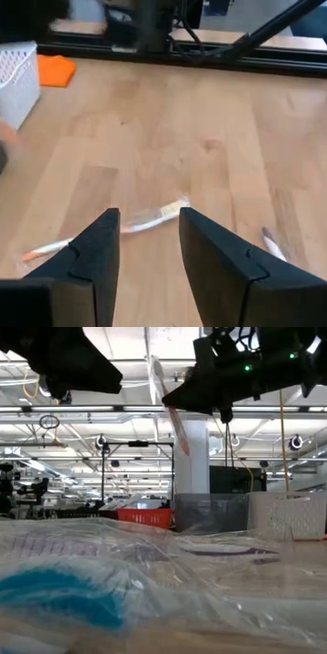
- How far from the tips of my gripper is the wrapped toothbrush at pixel (168, 213)? Answer in a sentence.
- The wrapped toothbrush at pixel (168, 213) is located 23.1 centimeters from the end effector's fingertips.
